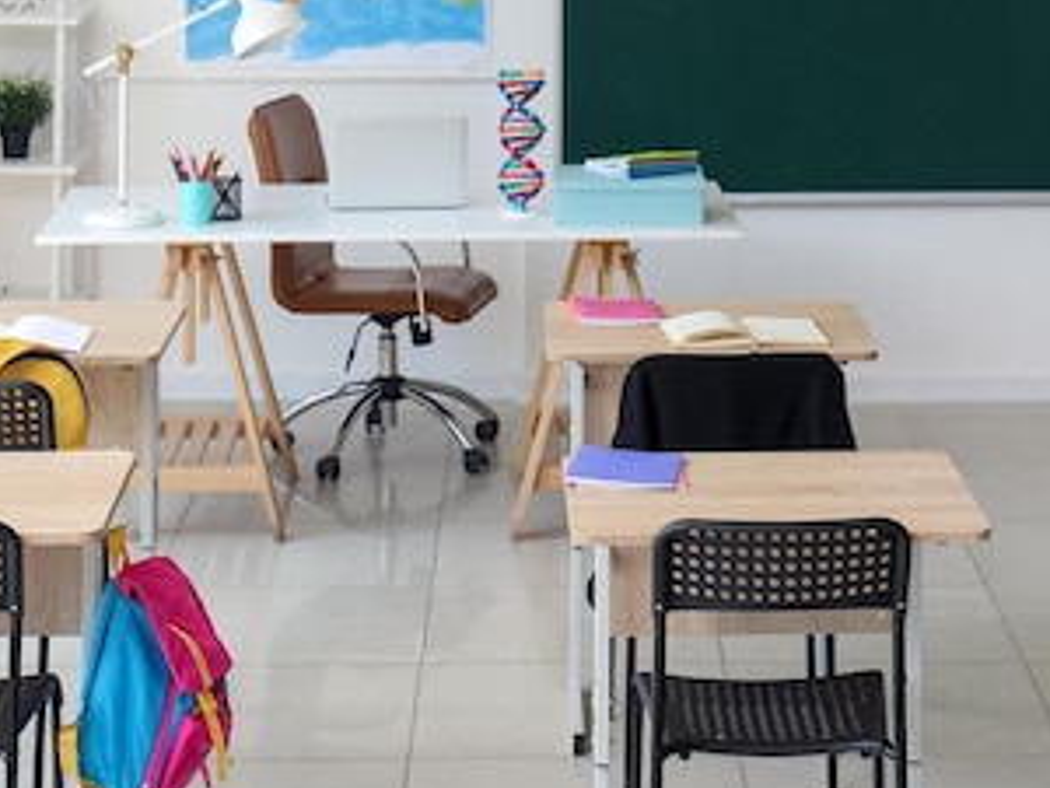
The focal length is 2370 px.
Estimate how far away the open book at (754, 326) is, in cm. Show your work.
Edge pixels: (660, 328), (822, 329)
True size ≈ 37.8 cm
Size in the image = √((822 − 660)² + (329 − 328)²) = 162 px
Depth = focal length × true size / size in the image = 2370 × 37.8 / 162 = 553.0 cm
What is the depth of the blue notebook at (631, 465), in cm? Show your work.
Edge pixels: (564, 464), (683, 473)
True size ≈ 22.0 cm
Size in the image = √((683 − 564)² + (473 − 464)²) = 119 px
Depth = focal length × true size / size in the image = 2370 × 22.0 / 119 = 438.2 cm
